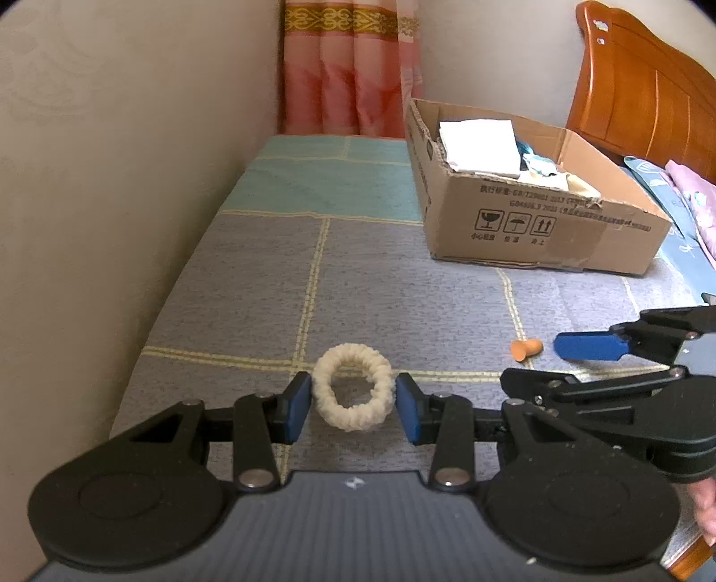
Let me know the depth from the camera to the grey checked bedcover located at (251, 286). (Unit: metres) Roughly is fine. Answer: I'd say 0.23 metres.
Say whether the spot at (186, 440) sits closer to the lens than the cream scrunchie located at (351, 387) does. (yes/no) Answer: Yes
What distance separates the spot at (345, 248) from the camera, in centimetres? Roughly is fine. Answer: I'd say 26 centimetres.
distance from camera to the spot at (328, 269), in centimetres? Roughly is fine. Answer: I'd estimate 24 centimetres.
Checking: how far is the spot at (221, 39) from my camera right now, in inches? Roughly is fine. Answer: Roughly 11 inches.
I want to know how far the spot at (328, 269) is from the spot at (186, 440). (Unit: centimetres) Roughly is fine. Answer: Roughly 18 centimetres in a straight line.
